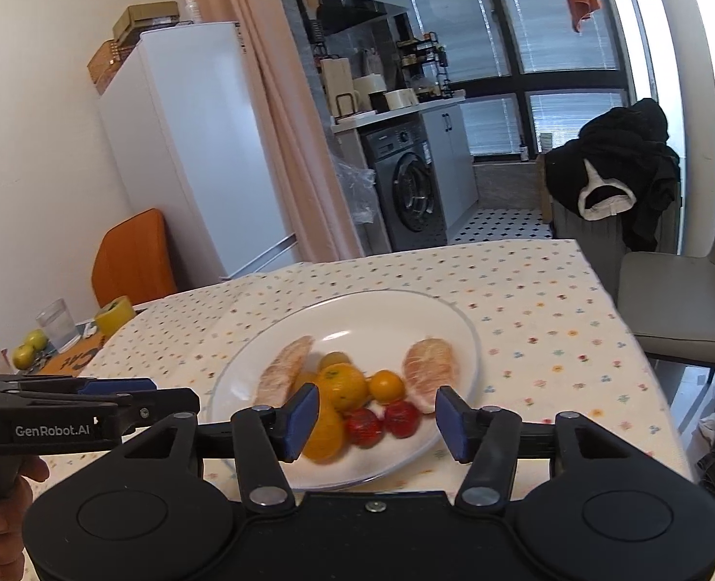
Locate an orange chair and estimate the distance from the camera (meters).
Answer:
(132, 262), 1.134 meters

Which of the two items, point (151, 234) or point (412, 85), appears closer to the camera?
point (151, 234)

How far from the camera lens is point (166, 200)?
106.1 centimetres

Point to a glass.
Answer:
(56, 322)

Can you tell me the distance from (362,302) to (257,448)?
0.27m

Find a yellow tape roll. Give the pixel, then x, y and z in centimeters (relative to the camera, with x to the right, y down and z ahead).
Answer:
(116, 315), at (-43.9, 4.0, 55.1)

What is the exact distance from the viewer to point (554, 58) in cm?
183.0

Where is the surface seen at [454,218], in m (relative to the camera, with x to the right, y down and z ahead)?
(0.643, -0.488, 2.339)

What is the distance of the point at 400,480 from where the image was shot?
0.20 meters

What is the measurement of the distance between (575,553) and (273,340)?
313mm

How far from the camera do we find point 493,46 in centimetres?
205.5

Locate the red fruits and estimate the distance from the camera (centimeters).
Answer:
(365, 428), 21.9 centimeters

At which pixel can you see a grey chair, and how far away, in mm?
(680, 305), 605 mm

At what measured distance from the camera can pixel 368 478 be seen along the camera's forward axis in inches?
6.58

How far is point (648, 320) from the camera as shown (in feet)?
2.02

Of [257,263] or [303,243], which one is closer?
[257,263]

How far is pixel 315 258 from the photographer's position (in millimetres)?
1359

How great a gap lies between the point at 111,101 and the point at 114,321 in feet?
3.28

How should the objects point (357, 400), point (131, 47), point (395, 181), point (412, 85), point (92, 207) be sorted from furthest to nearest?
point (412, 85), point (395, 181), point (92, 207), point (131, 47), point (357, 400)

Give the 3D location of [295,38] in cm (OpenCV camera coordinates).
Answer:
(-25.1, -98.0, 114.1)

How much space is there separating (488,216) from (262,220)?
187.1 centimetres

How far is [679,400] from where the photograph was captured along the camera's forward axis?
28.22 inches
